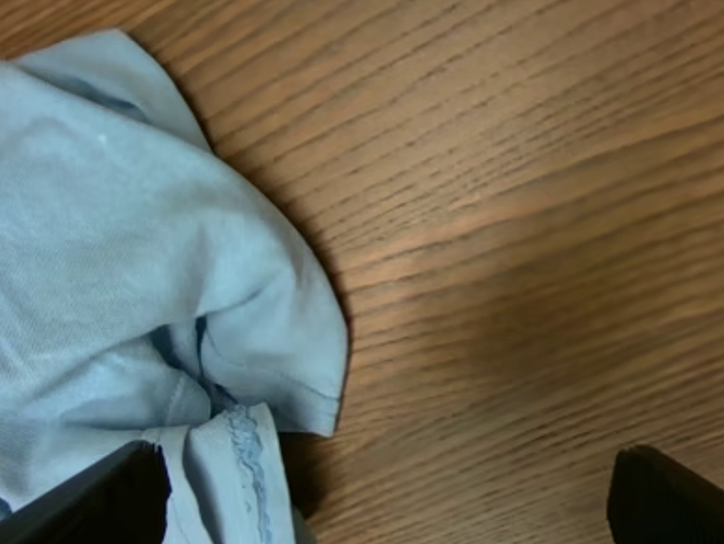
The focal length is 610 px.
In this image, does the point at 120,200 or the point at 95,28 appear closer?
the point at 120,200

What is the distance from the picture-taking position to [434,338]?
0.236 metres

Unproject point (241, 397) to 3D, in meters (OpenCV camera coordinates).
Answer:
(-0.048, 0.050, 0.243)

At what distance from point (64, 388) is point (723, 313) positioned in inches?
9.27

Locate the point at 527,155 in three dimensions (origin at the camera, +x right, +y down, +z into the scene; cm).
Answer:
(6.2, -4.3, 22.1)

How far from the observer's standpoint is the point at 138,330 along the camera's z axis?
214mm

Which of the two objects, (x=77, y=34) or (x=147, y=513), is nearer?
(x=147, y=513)

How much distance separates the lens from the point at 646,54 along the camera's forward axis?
20.9 centimetres

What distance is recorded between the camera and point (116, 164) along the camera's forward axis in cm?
21.5

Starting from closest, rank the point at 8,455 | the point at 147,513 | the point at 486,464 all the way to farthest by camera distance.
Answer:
the point at 147,513 → the point at 8,455 → the point at 486,464

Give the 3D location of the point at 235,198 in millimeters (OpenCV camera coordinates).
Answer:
(-44, -26, 214)

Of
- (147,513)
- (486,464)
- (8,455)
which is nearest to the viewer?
(147,513)

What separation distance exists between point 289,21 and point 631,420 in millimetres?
201

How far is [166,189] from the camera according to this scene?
21.5cm

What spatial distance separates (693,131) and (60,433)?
246mm

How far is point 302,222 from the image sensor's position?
0.793 ft

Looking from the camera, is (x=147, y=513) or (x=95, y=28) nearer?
(x=147, y=513)

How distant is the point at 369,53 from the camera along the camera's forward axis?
0.229 metres

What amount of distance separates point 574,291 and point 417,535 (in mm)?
116

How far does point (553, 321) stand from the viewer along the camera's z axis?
0.225m

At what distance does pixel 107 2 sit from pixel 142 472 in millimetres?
225

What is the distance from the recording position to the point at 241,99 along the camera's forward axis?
242 mm

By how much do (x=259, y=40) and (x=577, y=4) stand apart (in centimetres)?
12.1
